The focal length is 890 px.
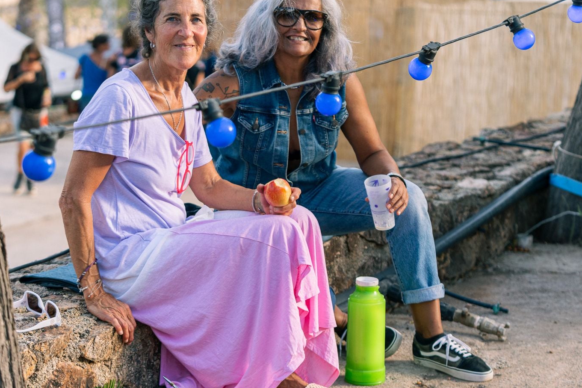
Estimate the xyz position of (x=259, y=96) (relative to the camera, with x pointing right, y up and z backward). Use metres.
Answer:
(-0.12, 0.38, -3.50)

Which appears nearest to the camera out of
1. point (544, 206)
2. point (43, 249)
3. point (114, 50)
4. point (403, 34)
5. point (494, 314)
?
point (494, 314)

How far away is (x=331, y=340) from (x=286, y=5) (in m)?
1.29

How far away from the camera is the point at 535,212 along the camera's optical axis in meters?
5.43

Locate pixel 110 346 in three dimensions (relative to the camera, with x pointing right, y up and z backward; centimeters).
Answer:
(-58, -49, -282)

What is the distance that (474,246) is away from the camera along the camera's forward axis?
192 inches

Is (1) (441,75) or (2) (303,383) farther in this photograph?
(1) (441,75)

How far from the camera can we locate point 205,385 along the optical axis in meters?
3.00

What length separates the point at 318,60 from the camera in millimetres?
3578

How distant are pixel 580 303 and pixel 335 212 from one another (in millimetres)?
1511

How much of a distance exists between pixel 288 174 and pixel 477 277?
1616mm

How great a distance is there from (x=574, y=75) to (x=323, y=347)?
9325 mm

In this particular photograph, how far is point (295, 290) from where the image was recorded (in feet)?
9.47

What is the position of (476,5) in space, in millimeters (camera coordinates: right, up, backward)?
(2336, 2373, -11265)

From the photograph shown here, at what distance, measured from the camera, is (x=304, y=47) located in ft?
11.4

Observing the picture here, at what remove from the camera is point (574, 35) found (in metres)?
11.4

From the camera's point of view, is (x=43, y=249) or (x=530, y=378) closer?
(x=530, y=378)

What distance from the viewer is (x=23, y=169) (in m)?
2.19

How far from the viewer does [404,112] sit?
1128cm

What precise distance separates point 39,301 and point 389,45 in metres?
9.06

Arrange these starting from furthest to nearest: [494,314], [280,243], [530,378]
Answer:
[494,314], [530,378], [280,243]

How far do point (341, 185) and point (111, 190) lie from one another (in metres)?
1.03

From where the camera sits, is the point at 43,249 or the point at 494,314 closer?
the point at 494,314
